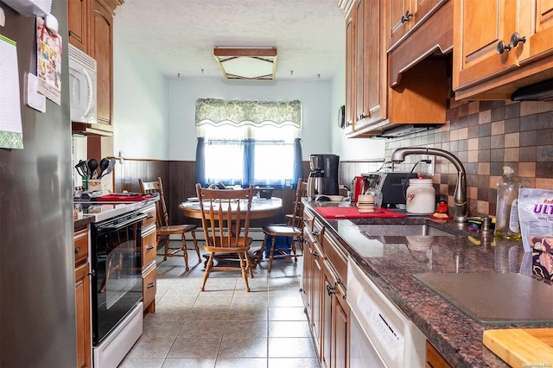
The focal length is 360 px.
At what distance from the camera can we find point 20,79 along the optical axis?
971mm

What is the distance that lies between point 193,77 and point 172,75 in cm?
31

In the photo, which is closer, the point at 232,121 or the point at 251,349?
the point at 251,349

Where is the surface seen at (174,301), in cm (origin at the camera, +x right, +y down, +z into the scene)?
(-86, 99, 299)

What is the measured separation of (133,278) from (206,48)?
2910 millimetres

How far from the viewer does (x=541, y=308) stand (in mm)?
618

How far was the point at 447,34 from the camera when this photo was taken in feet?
3.87

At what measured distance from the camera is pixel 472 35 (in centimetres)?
98

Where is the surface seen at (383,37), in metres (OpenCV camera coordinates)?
(0.54, -0.74, 1.81)

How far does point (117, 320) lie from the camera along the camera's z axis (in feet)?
6.51

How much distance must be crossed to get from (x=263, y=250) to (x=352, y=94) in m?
2.29

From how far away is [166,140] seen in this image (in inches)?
214

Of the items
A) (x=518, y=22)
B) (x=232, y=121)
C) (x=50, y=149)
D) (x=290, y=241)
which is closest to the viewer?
(x=518, y=22)

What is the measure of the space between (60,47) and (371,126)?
5.25ft

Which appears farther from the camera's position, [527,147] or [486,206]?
[486,206]

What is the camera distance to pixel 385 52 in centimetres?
179

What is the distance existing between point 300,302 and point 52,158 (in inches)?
90.7

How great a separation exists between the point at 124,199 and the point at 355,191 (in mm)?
1634

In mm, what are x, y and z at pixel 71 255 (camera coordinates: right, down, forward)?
(-747, 260, 1302)

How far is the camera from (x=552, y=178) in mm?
1111

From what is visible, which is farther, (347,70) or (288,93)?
(288,93)

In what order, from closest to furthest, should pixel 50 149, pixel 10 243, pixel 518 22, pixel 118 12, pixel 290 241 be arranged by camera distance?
pixel 518 22, pixel 10 243, pixel 50 149, pixel 118 12, pixel 290 241

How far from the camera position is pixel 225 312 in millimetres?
2789
